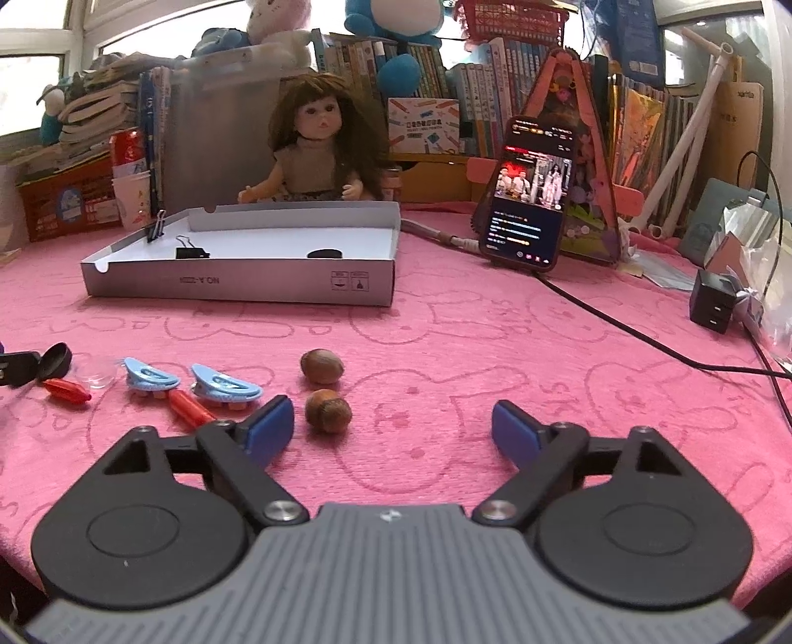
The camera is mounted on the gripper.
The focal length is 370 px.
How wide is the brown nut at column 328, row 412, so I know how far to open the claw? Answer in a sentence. Edge to edge, the brown nut at column 328, row 412 spans 0.8 inches.
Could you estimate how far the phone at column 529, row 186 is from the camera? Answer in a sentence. The camera sees the phone at column 529, row 186 at a depth of 13.5 inches.
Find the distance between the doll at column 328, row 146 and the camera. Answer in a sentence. The range from the camera to the doll at column 328, row 146 is 19.3 inches.
